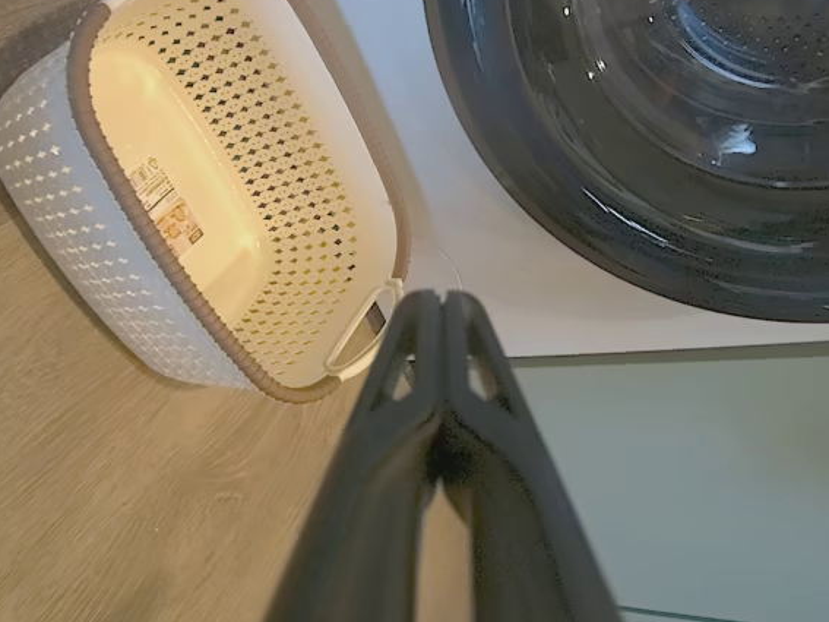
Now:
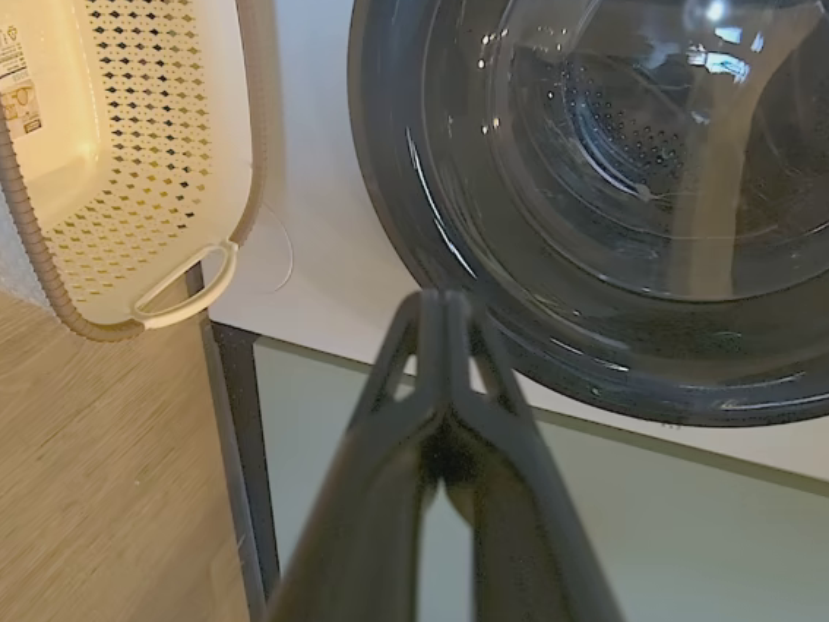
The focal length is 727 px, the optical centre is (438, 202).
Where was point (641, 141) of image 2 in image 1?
[778, 35]
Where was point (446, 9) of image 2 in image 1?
out of view
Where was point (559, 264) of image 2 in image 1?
[728, 190]
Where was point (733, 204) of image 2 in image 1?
out of view
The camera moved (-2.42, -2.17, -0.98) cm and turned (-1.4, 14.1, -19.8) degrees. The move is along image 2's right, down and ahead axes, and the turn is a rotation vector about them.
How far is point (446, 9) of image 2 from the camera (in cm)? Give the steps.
Same point in image 1: out of view, so can't triangulate
Depth by eye ≈ 51.8 cm
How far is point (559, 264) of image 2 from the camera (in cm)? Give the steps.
Same point in image 1: (728, 190)
Lens distortion: small
With the camera's turn undone = (728, 190) rotated by (1.4, -14.1, 19.8) degrees = (530, 237)
Parallax in x = 530 − 559 = -29 px
Pixels from centre = 530 − 438 = 92 px
Depth = (focal length × move right − pixels from centre × move ahead) ÷ parallax = (727 × (-2.42) − 92 × (-0.98)) ÷ (-29) = (-1759.34 − (-90.16)) ÷ (-29) = -1669.18 ÷ (-29) = 57.6 cm
